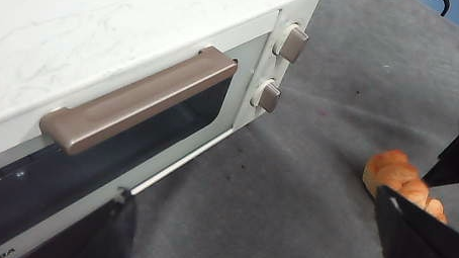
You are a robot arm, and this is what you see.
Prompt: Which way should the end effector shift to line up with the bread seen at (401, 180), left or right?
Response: The bread seen at (401, 180)? right.

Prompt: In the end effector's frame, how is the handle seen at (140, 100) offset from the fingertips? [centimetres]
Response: Move the gripper 7.4 cm left, 3.4 cm down and 16.0 cm forward.

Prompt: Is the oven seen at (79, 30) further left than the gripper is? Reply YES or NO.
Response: YES.

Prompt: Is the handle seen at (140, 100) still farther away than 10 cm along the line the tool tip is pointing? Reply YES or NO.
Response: YES.

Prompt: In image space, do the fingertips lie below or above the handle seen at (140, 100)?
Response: In the image, the fingertips are below the handle seen at (140, 100).

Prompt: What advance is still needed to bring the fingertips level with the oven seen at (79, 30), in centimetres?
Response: 18.6 cm ahead.

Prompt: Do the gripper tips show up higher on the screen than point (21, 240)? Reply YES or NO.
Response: YES.

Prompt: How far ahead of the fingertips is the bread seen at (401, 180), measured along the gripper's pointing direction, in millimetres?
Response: The bread seen at (401, 180) is 329 mm ahead.

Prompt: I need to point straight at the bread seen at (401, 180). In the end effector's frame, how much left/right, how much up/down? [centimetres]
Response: Aligning the claw with the bread seen at (401, 180) in the gripper frame takes 15.6 cm right and 19.4 cm down.

